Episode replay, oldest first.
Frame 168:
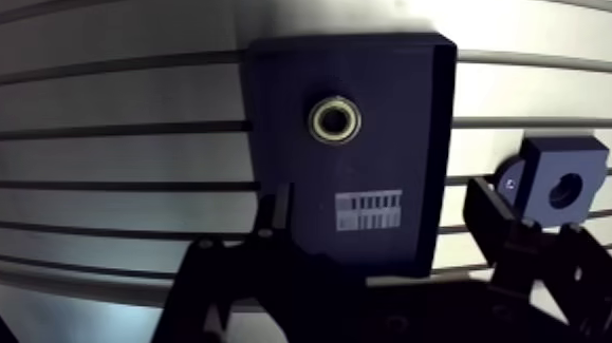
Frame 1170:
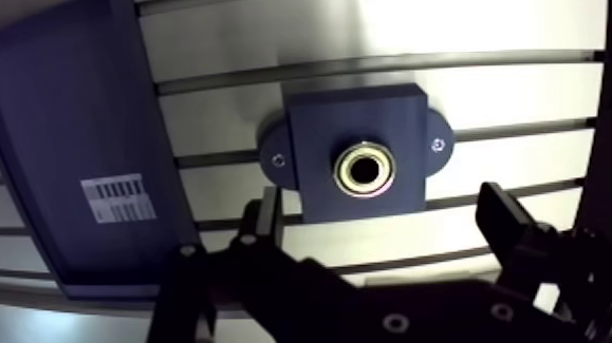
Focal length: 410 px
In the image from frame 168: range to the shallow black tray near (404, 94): 26.4 centimeters.
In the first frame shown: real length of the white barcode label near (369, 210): 5.1 centimeters.
